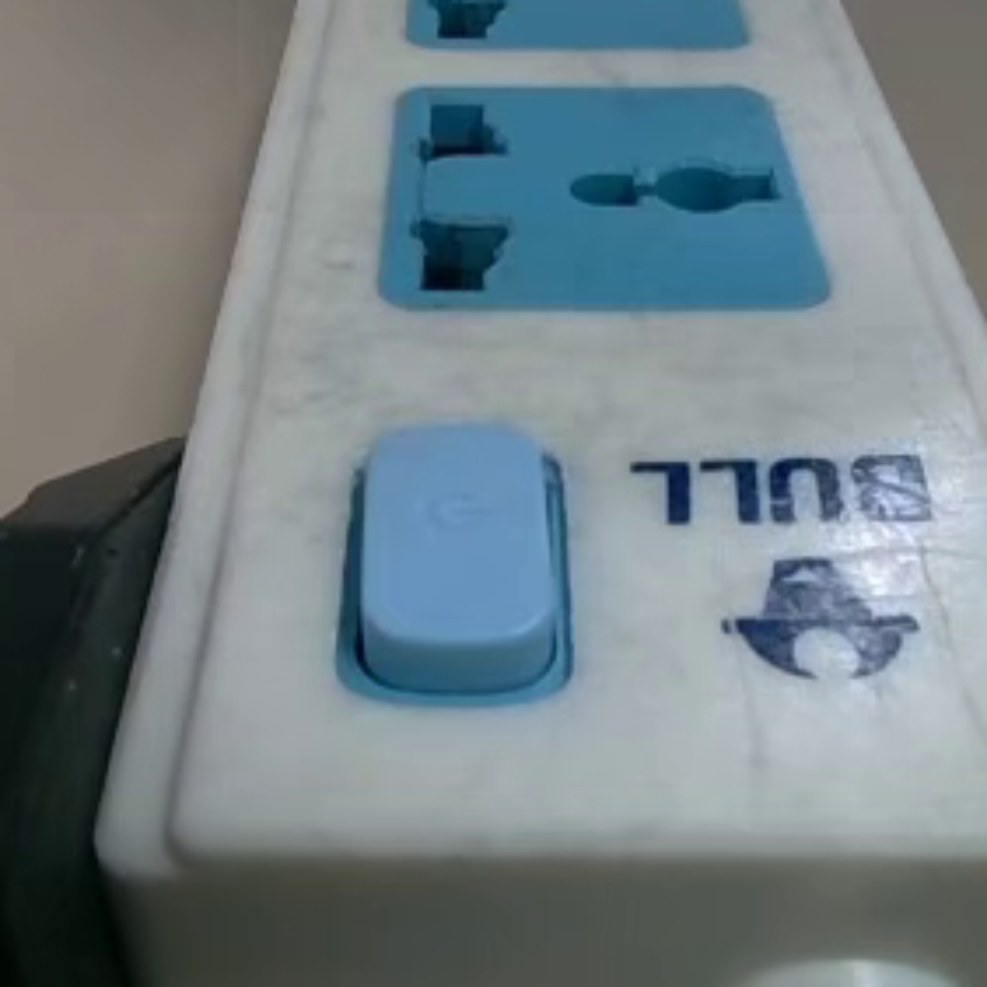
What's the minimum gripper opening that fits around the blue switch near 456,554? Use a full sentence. In reality, the blue switch near 456,554 is 1.1 centimeters wide.
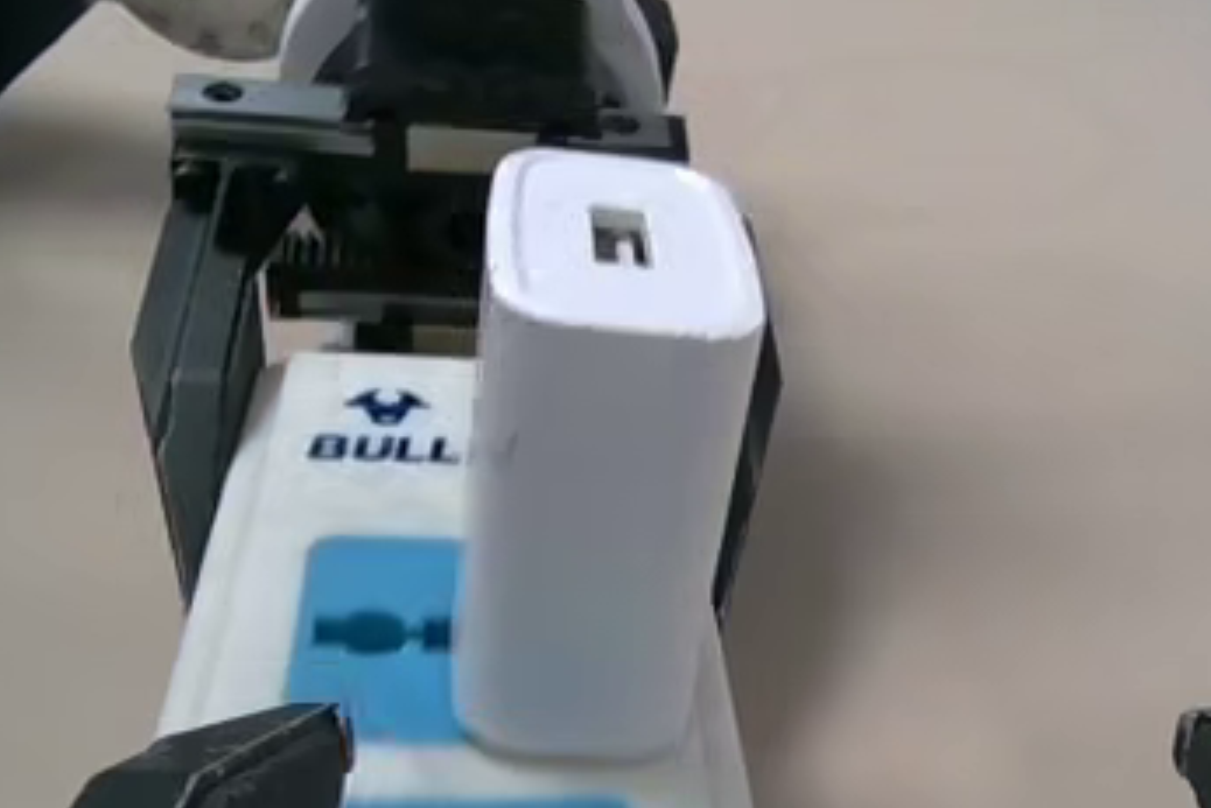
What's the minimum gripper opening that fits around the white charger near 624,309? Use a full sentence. In reality, the white charger near 624,309 is 2.2 centimeters wide.
